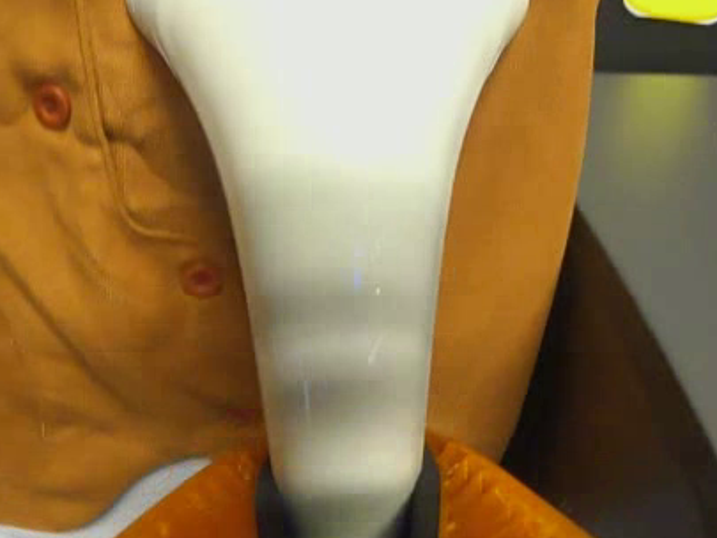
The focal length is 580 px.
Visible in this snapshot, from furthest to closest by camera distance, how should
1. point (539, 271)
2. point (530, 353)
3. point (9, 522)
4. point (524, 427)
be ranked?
1. point (9, 522)
2. point (524, 427)
3. point (530, 353)
4. point (539, 271)

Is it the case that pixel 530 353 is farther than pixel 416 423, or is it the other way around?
pixel 530 353

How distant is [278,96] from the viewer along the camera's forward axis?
10.6cm

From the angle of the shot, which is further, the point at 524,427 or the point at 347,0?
the point at 524,427

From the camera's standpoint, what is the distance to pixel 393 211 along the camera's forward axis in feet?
0.360

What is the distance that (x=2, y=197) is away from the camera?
0.561ft

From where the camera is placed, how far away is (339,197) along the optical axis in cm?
10.7

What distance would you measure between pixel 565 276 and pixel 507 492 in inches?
4.38

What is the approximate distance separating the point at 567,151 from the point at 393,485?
12.3 cm

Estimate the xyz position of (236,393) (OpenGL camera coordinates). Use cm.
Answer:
(-4.9, -5.9, -22.7)

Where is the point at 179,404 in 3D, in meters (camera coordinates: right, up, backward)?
(-0.073, -0.066, -0.228)

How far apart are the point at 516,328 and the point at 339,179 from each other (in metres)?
0.125

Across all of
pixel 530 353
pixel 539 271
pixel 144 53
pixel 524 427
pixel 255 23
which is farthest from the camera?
pixel 524 427

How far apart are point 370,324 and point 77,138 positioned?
4.60 inches

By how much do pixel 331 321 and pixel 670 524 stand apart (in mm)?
116

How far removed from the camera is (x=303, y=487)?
0.116 meters

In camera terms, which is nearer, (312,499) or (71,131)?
(312,499)

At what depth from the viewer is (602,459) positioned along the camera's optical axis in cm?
17.5

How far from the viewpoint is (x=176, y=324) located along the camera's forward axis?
203 millimetres

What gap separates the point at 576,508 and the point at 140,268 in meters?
0.191

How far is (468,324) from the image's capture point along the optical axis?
206 millimetres

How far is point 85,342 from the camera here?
204mm

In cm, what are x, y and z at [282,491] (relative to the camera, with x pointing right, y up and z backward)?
(-1.6, -5.7, -11.9)
